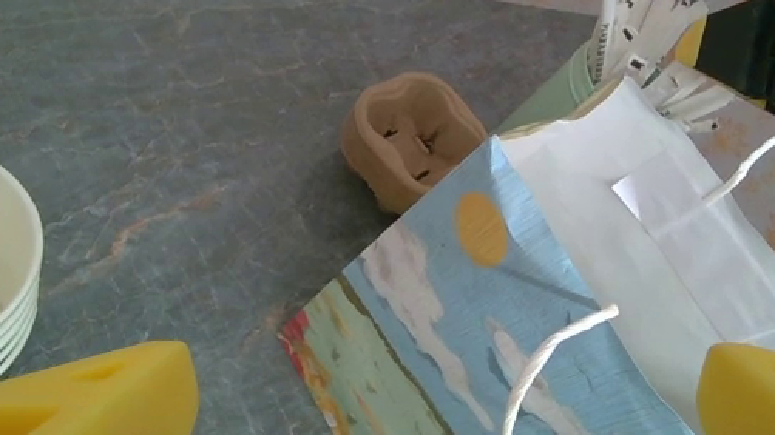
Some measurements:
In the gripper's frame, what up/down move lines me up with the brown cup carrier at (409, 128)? down 0.142 m
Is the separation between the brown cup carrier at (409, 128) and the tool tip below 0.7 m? yep
